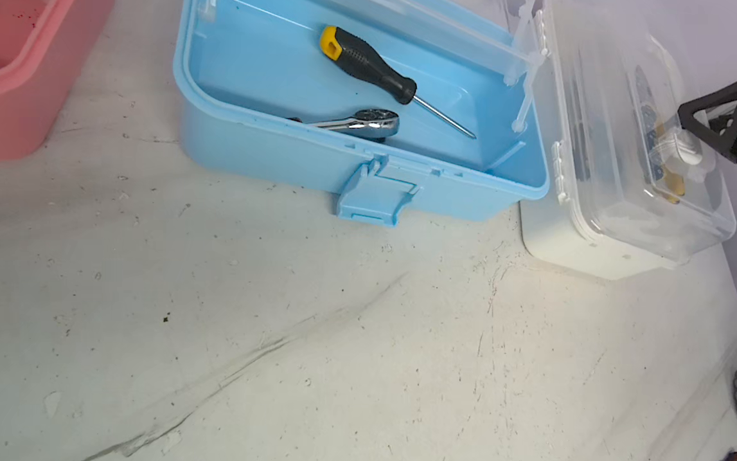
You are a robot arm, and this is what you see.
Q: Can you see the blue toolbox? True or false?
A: true
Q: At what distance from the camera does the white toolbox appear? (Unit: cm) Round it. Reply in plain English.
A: As far as I can tell, the white toolbox is 37cm from the camera.
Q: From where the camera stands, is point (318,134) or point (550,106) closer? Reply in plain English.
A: In this photo, of point (318,134) and point (550,106), the one closer to the camera is point (318,134).
